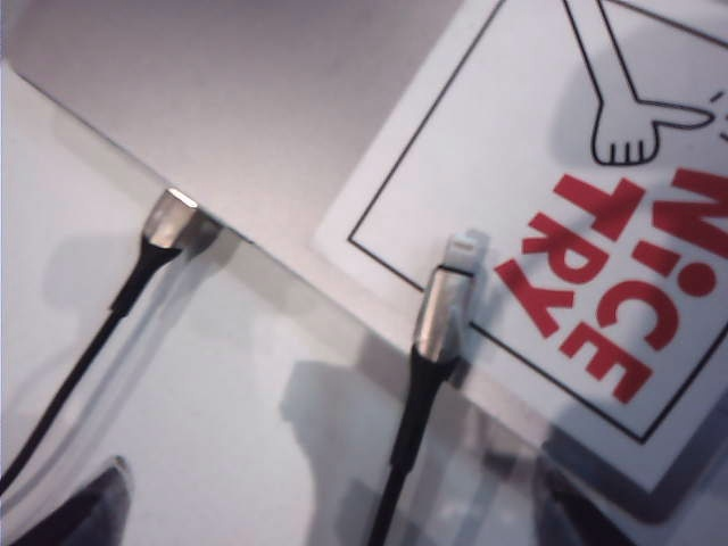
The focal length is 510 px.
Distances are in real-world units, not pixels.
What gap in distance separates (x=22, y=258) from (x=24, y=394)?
0.152 feet

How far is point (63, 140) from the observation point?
182 mm

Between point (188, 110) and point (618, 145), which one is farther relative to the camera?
point (188, 110)

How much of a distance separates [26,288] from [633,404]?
0.188 meters

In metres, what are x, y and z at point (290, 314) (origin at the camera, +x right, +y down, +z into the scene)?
(-0.024, 0.012, 0.150)

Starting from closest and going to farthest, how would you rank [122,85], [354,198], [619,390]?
[619,390] → [354,198] → [122,85]

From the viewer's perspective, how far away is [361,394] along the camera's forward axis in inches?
5.53

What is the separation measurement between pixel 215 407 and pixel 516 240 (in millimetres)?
99

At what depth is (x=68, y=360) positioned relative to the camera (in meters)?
0.169

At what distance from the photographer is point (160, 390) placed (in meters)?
0.159

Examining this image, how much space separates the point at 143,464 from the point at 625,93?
16.2 centimetres

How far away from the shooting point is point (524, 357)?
10.9 centimetres

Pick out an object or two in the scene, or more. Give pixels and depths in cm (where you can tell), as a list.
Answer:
- sticker (590,250): 10.8 cm
- charging cable (415,421)
- table (226,408): 15.2 cm

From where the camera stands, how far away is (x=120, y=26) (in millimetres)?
155

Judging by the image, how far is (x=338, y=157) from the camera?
12.8 centimetres

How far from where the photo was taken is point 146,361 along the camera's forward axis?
162 mm

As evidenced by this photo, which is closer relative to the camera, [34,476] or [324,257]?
[324,257]

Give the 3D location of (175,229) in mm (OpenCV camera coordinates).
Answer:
(-57, -13, 149)
